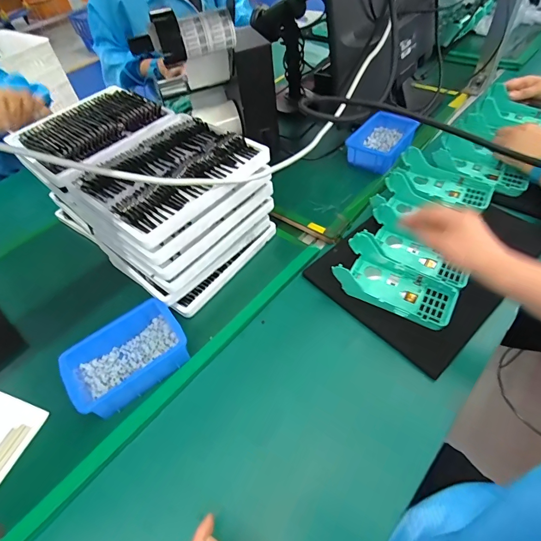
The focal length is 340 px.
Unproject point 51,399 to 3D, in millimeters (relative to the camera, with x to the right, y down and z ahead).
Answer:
(-299, 177, 470)

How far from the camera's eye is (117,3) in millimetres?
944

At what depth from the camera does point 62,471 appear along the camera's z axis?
16.78 inches

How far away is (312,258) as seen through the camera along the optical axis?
1.892 ft

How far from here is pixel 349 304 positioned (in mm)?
528

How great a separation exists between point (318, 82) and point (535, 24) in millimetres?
760

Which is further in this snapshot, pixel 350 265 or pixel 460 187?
pixel 460 187

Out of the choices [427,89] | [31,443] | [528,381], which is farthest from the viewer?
[528,381]

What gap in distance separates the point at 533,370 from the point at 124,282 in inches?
48.40

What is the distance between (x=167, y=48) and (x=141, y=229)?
1.006ft

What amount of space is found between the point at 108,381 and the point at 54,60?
160.0 centimetres

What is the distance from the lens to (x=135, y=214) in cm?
42.6

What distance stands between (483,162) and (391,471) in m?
0.585

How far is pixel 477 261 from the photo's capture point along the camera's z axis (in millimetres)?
406

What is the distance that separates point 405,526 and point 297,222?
0.473 metres

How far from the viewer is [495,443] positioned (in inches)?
42.61

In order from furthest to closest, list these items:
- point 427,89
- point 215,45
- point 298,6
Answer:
point 427,89 → point 298,6 → point 215,45

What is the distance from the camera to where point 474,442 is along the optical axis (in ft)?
3.607

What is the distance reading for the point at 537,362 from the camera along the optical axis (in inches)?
42.72

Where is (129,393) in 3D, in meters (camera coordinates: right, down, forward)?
(-0.178, 0.154, 0.433)

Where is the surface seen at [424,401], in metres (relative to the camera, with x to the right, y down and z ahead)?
(0.218, 0.185, 0.486)

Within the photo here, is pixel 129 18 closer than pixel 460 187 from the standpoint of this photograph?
No

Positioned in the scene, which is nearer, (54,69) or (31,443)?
(31,443)
